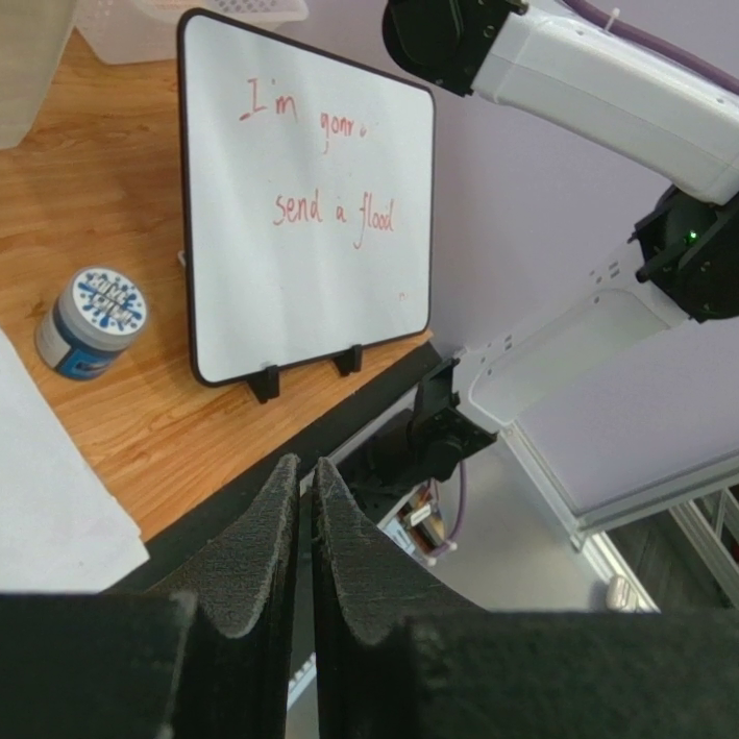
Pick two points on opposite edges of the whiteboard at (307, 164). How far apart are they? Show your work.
Physical size ≈ 29.5 cm
Opposite edges: (303, 45), (315, 359)
Apparent size = √((315 − 303)² + (359 − 45)²) = 314 px
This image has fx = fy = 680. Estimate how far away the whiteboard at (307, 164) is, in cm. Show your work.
Distance from the camera = focal length × physical size ÷ apparent size = 680 × 29.5 ÷ 314 = 63.9 cm
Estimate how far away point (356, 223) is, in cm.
72.1
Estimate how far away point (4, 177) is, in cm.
58.5
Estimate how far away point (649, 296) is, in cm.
47.7
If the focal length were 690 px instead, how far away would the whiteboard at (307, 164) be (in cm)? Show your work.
Distance from the camera = focal length × physical size ÷ apparent size = 690 × 29.5 ÷ 314 = 64.8 cm
